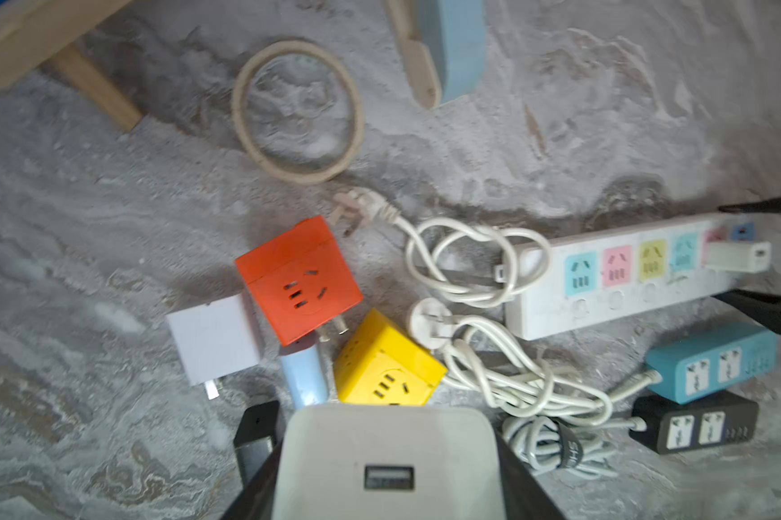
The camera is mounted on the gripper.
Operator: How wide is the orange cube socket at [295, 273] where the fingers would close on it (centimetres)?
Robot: 5.7 cm.
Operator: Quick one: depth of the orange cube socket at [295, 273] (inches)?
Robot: 7.3 in.
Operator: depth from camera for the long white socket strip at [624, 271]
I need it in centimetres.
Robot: 28.5 cm.
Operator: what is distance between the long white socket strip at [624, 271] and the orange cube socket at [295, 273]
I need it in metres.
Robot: 0.297 m.
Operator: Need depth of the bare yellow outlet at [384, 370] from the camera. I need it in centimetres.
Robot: 20.9 cm.
